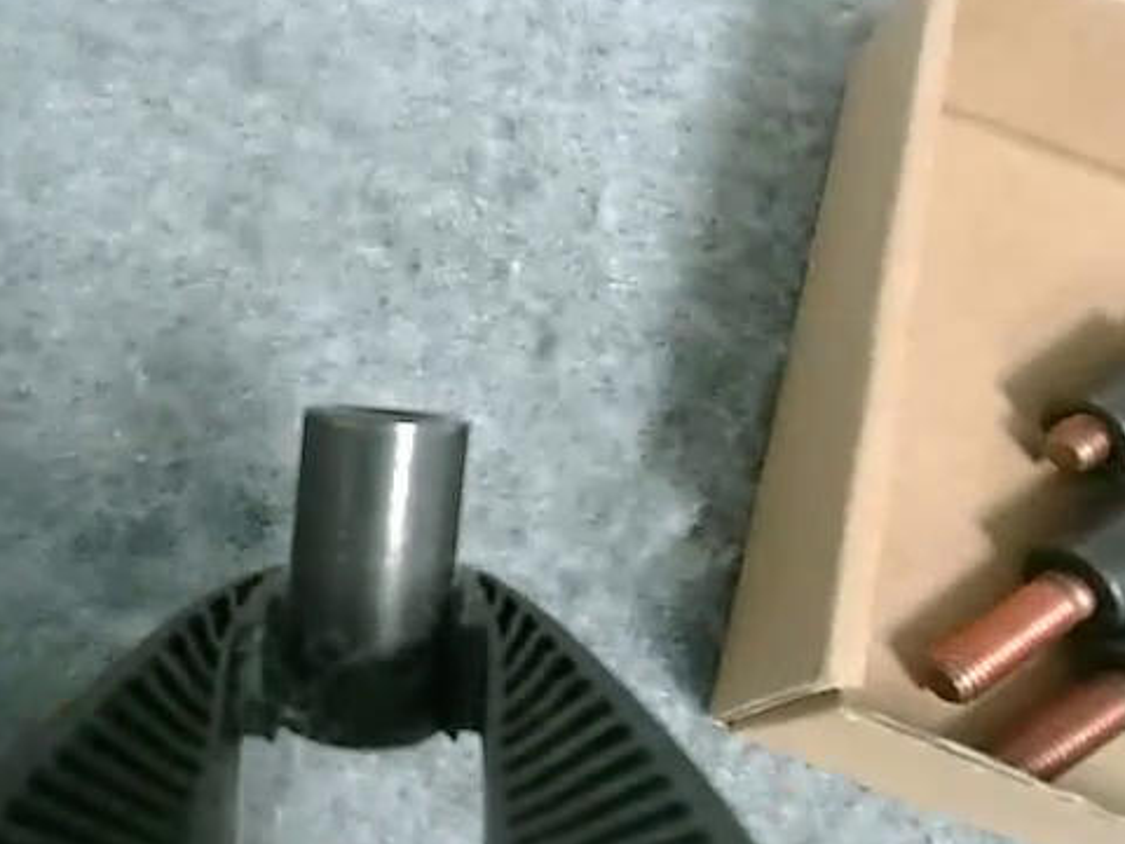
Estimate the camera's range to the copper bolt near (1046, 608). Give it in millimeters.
Roughly 177 millimeters from the viewpoint.
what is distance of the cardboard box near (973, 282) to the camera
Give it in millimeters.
Its depth is about 218 millimeters.
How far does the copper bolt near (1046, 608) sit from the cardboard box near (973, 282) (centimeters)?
It comes to 7.2 centimeters.
